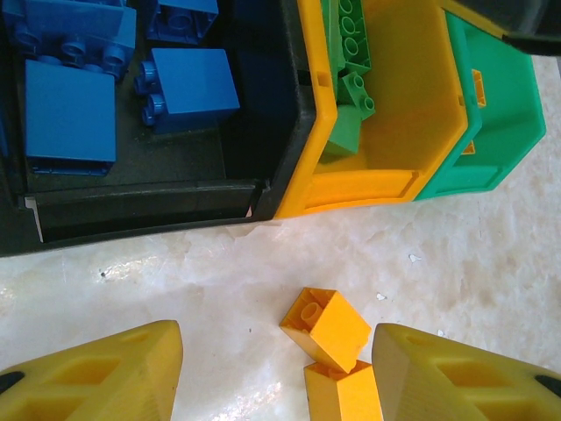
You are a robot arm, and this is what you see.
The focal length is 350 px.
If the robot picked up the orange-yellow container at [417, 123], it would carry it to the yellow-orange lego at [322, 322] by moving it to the left in the frame.
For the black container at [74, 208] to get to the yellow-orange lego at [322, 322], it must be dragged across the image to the right.
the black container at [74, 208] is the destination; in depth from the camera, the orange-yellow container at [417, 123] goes closer
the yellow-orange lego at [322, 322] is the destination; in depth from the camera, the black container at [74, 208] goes farther
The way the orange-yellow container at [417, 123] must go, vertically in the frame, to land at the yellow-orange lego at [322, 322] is down.
